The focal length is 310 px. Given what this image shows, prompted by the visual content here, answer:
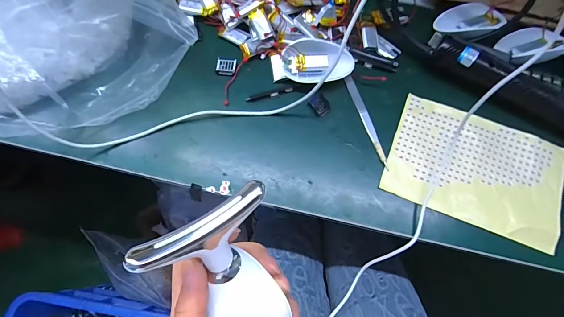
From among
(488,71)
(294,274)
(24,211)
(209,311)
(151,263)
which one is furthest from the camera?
(24,211)

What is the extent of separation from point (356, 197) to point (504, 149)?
0.18 m

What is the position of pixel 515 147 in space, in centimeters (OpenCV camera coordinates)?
(26.5, -1.3, 35.5)

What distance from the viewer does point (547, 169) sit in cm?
34.7

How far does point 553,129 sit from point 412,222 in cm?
19.4

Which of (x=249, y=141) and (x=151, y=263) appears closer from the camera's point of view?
(x=151, y=263)

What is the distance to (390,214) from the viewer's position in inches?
13.05

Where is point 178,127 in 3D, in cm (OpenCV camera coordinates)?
(-11.9, -3.6, 35.9)

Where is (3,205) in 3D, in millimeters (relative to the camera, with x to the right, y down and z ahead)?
(-844, 141, 955)

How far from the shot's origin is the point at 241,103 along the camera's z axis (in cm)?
36.9

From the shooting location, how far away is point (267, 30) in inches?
14.33

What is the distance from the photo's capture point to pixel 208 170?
348 millimetres

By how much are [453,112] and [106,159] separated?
1.313ft

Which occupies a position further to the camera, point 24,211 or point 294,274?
point 24,211

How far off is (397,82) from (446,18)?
0.10 metres

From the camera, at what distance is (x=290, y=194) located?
13.36 inches

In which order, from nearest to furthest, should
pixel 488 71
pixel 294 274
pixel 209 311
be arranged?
1. pixel 209 311
2. pixel 488 71
3. pixel 294 274

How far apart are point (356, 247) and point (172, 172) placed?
1.038 ft

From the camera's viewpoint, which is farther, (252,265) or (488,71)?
(488,71)

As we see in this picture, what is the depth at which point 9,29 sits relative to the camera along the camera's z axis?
0.32m

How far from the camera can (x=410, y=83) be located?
0.37 meters

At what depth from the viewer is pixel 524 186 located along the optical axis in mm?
343

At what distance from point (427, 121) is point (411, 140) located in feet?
0.11
